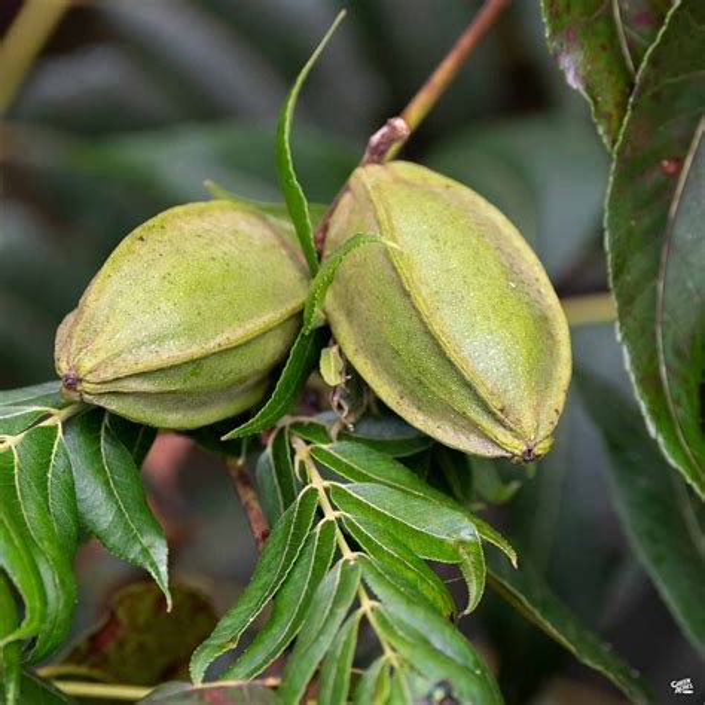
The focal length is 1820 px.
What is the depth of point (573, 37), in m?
0.285
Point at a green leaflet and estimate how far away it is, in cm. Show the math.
Pixel: (287, 161)
Edges: (311, 274), (341, 12)
Apparent size = √((341 - 311)² + (274 - 12)²) = 264 px
True size ≈ 3.9 cm
Depth = focal length · true size / apparent size = 1820 · 3.9 / 264 = 26.9 cm
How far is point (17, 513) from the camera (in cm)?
24.4
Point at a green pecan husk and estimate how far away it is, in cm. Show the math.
Pixel: (449, 314)
Edges: (360, 168), (536, 457)
Apparent size = √((536 - 360)² + (457 - 168)²) = 338 px
True size ≈ 4.8 cm
Depth = focal length · true size / apparent size = 1820 · 4.8 / 338 = 25.8 cm
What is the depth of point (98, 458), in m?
0.260
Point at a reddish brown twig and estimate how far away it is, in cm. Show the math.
Pixel: (249, 500)
Edges: (234, 458), (264, 545)
Apparent size = √((264 - 234)² + (545 - 458)²) = 92 px
True size ≈ 1.4 cm
Depth = focal length · true size / apparent size = 1820 · 1.4 / 92 = 27.7 cm
